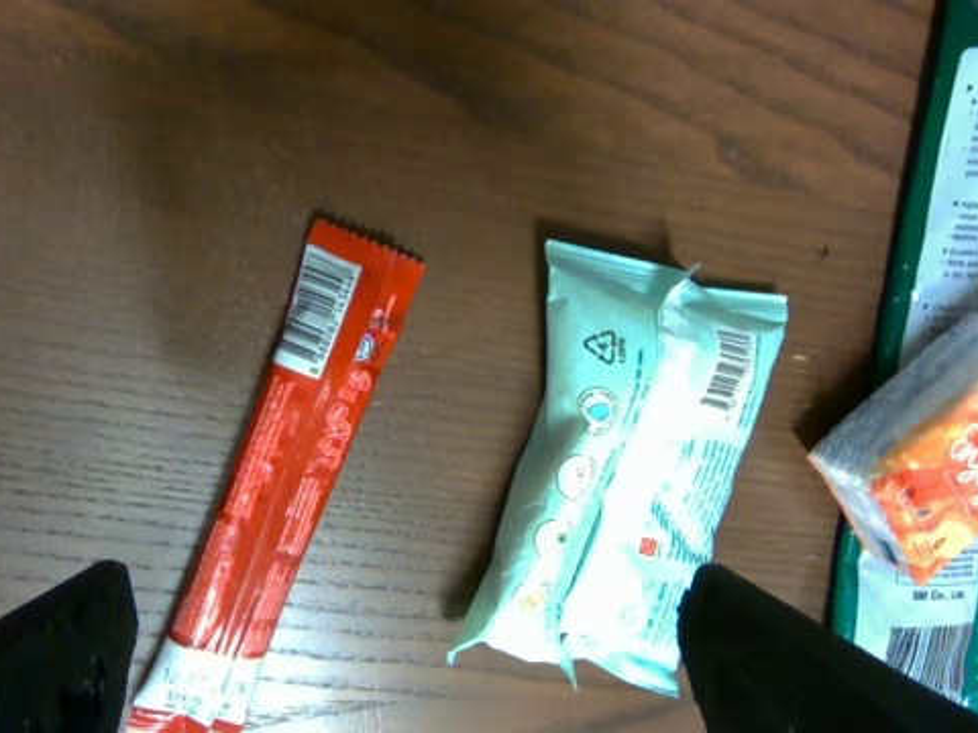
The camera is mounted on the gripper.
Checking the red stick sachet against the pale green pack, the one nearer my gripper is the red stick sachet.
